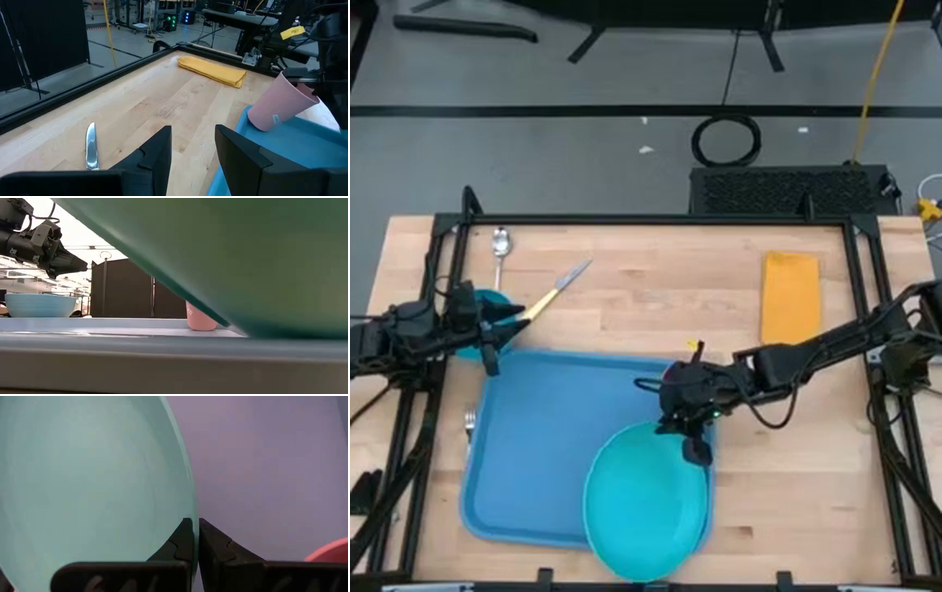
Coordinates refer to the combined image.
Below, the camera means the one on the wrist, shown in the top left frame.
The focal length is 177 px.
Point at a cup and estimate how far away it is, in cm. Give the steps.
Pixel: (282, 103)
Endpoints: (263, 130), (303, 82)
Apparent size = √((303 − 263)² + (130 − 82)²) = 62 px
True size ≈ 11.9 cm
Distance from the camera = focal length × true size / apparent size = 177 × 11.9 / 62 = 34.0 cm
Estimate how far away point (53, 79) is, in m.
2.252
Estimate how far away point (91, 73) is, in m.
2.539
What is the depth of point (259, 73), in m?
0.707
